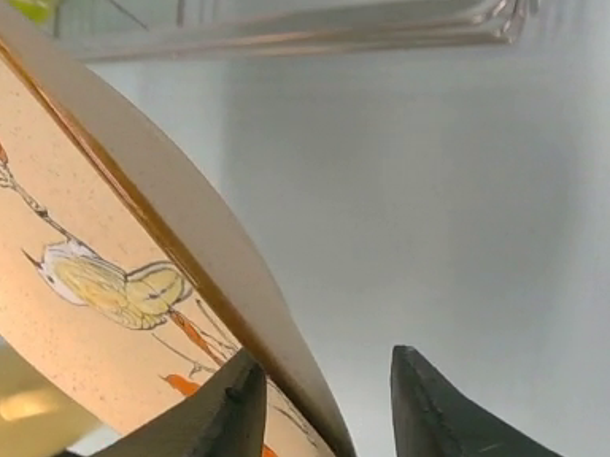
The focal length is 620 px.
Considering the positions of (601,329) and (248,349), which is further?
(601,329)

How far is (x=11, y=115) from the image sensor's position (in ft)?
0.505

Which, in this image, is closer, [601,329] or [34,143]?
[34,143]

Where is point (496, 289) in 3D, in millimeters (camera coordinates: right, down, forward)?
(91, 29, 290)

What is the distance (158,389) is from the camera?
20.9cm

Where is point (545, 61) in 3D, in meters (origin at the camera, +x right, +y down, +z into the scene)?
(0.110, -0.076, 0.285)

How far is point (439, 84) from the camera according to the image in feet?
1.022

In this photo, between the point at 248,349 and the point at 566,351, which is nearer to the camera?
the point at 248,349

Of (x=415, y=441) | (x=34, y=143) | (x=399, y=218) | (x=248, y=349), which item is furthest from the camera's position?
(x=399, y=218)

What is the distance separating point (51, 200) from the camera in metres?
0.171

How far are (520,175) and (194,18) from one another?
22.2 centimetres

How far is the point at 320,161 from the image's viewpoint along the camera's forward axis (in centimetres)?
34.6

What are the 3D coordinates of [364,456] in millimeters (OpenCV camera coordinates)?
(33, 125, 329)

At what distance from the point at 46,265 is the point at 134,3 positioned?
10.54 inches

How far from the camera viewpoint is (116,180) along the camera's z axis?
125 mm

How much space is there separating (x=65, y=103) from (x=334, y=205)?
0.727ft

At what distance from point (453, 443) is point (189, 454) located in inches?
1.45

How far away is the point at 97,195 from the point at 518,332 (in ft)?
0.674

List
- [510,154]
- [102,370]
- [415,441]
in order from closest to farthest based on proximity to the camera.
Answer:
[415,441], [102,370], [510,154]

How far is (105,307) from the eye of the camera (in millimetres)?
197

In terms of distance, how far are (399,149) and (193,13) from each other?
16.4cm

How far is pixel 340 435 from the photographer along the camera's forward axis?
0.137 m

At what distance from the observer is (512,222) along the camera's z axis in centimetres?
29.0
